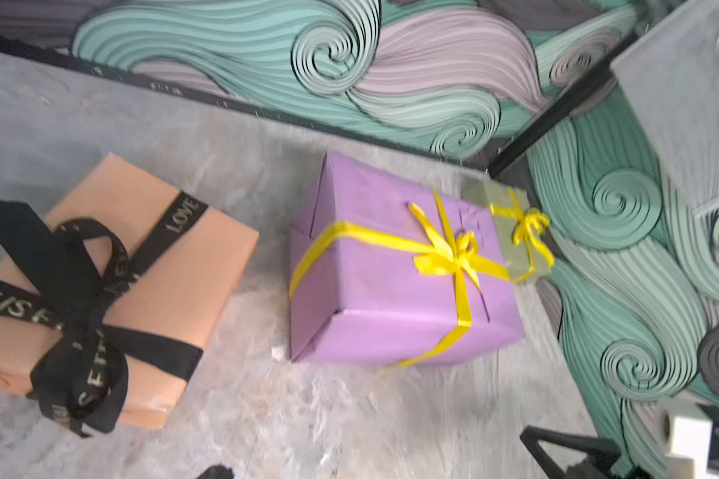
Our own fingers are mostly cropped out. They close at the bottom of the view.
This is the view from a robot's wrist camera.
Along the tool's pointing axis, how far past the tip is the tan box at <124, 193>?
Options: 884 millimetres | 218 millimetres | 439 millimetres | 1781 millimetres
218 millimetres
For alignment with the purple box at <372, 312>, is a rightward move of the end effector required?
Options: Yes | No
No
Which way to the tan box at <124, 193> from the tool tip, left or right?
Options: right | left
left
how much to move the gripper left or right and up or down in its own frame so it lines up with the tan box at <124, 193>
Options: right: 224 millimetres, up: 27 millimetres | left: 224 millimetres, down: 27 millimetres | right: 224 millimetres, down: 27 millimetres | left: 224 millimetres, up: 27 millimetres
left: 224 millimetres, up: 27 millimetres
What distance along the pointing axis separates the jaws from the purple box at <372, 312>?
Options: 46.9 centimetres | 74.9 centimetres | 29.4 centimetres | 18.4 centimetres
18.4 centimetres
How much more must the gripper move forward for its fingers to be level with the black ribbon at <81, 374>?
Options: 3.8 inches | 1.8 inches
3.8 inches
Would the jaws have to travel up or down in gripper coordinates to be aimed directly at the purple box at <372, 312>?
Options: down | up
down
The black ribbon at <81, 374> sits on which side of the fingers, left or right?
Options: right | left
left
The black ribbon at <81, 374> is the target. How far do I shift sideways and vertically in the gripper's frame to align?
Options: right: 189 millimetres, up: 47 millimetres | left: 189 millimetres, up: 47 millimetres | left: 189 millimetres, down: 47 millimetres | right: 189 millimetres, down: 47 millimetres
left: 189 millimetres, down: 47 millimetres
